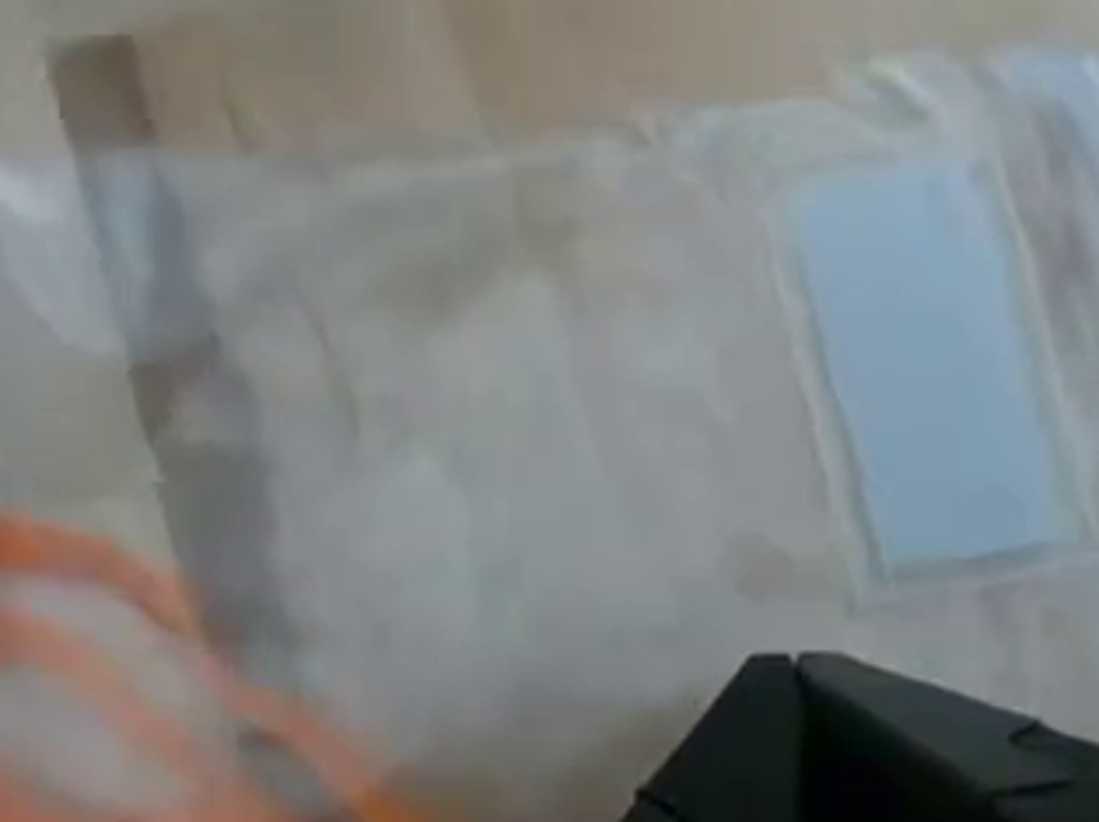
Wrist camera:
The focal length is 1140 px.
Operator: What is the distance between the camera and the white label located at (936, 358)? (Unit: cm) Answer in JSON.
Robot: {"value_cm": 12.8}
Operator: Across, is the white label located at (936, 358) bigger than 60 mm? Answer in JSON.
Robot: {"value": false}
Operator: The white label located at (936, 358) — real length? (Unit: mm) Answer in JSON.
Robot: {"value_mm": 48}
